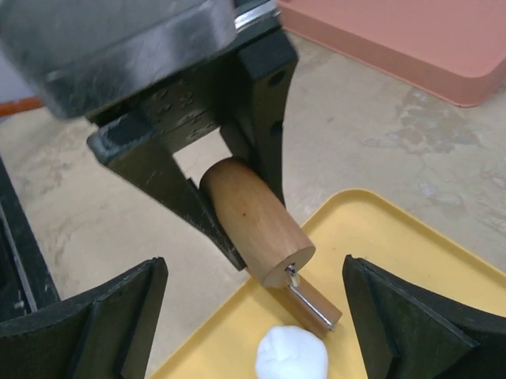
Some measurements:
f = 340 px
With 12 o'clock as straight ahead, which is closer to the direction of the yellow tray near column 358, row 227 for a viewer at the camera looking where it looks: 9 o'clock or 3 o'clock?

3 o'clock

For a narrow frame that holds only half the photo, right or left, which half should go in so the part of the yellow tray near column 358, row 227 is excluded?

Left

